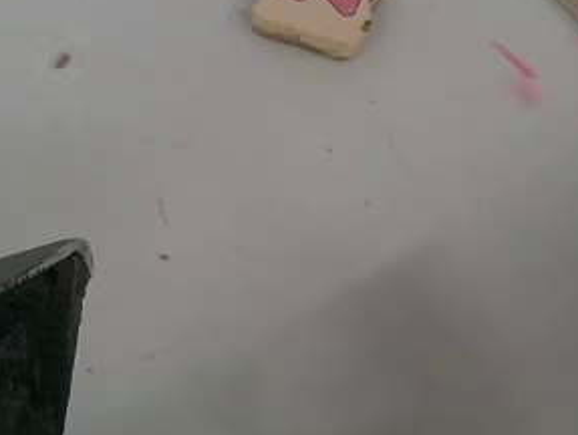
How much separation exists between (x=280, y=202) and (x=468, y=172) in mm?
42

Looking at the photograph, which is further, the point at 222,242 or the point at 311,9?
the point at 311,9

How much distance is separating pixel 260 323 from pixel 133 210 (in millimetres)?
32

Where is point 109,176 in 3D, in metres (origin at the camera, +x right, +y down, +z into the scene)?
(-0.034, -0.008, 0.152)

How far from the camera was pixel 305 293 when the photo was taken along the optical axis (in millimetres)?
143

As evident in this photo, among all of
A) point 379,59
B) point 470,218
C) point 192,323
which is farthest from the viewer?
point 379,59

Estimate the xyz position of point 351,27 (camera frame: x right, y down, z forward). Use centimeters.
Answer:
(1.5, -4.5, 18.5)

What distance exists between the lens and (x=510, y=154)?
17.2cm

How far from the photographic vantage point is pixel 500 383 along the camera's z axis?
13.7 centimetres

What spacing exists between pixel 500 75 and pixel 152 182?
0.088 m

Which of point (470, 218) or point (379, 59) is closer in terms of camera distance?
point (470, 218)

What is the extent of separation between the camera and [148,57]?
0.570ft

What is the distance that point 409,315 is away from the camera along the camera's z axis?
143 mm

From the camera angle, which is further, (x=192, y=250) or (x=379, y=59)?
(x=379, y=59)

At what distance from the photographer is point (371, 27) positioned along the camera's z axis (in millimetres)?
192

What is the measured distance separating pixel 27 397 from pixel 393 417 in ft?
0.224

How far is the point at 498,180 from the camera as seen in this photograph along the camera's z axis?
0.167 metres

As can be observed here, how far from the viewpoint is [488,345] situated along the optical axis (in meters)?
0.142

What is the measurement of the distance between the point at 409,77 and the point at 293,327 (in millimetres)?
73

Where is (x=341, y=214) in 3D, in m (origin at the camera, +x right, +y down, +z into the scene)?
(0.010, -0.001, 0.155)

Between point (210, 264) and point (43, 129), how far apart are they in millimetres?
45

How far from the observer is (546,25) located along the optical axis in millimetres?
203

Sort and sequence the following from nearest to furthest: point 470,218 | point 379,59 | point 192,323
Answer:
point 192,323, point 470,218, point 379,59
